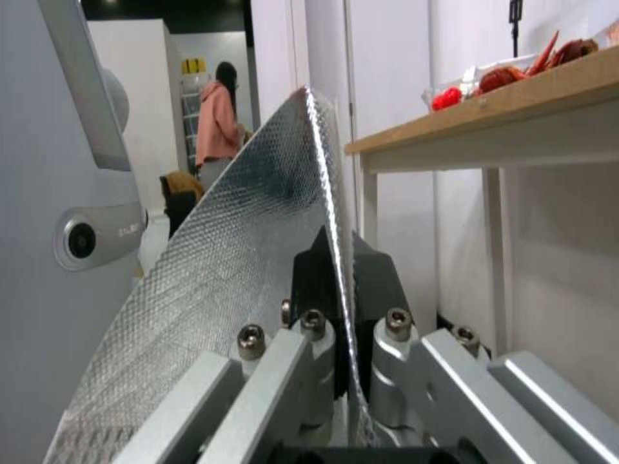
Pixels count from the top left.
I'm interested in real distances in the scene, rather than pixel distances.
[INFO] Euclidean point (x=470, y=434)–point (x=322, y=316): 0.044 m
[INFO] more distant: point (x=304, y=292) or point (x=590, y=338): Point (x=590, y=338)
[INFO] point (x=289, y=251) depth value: 0.164 m
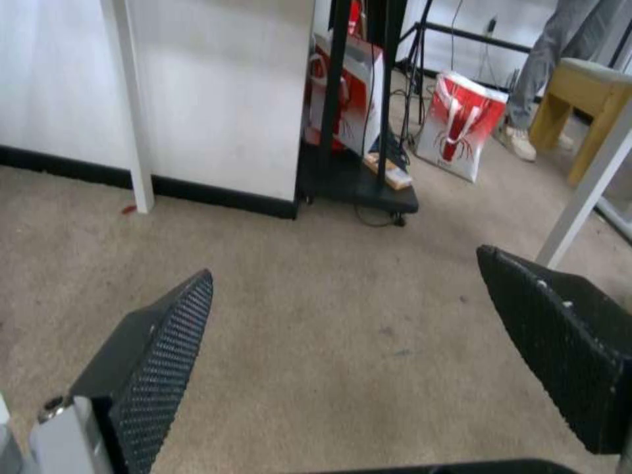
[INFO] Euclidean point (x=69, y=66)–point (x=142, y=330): 1.019 m
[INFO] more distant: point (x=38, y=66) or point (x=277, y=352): Point (x=38, y=66)
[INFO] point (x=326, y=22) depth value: 1.293 m
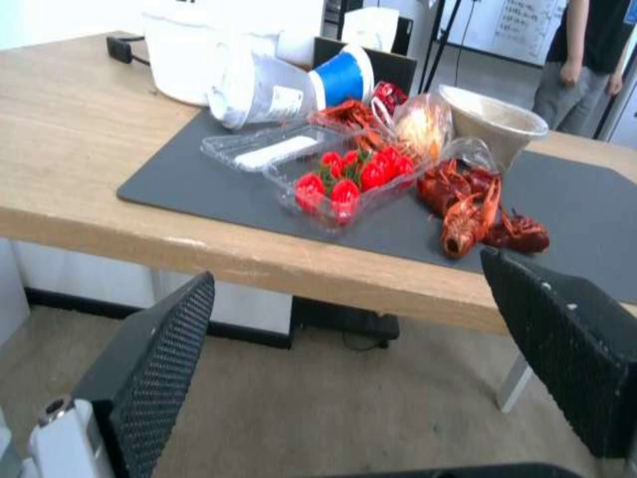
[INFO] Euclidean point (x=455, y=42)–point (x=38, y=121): 2.617 m
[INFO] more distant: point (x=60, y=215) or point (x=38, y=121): Point (x=38, y=121)
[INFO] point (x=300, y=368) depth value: 1.111 m
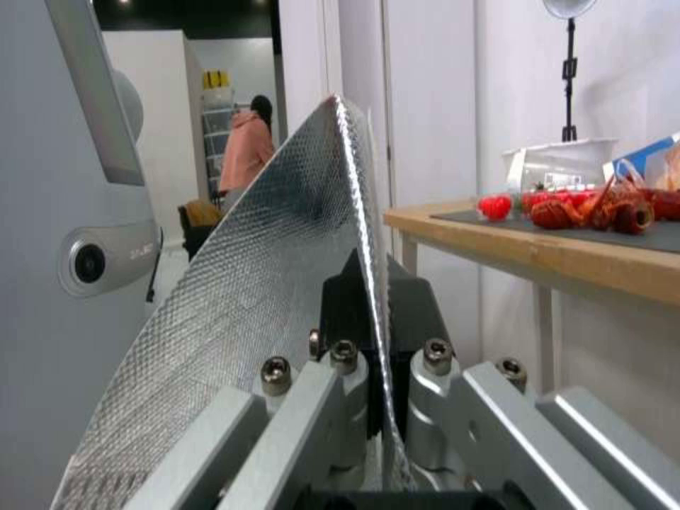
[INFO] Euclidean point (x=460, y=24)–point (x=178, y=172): 2.916 m
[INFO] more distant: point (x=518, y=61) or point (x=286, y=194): Point (x=518, y=61)
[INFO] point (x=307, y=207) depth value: 0.155 m
